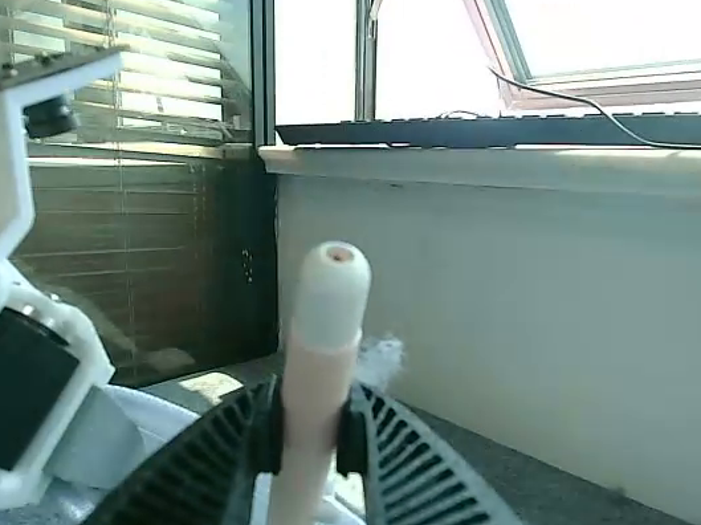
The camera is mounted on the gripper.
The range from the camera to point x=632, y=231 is 17.8 inches.
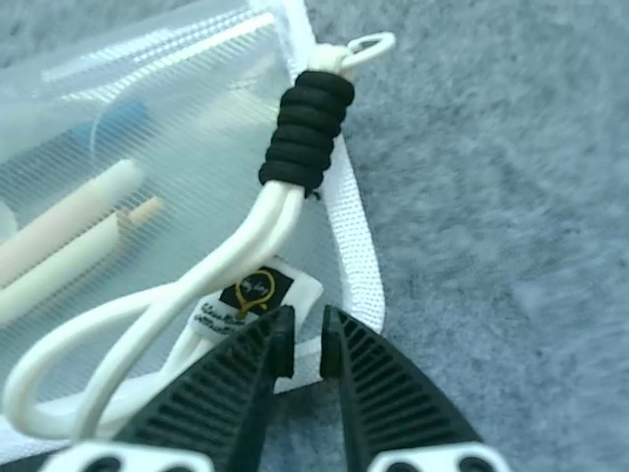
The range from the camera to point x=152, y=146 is 6.3 inches.
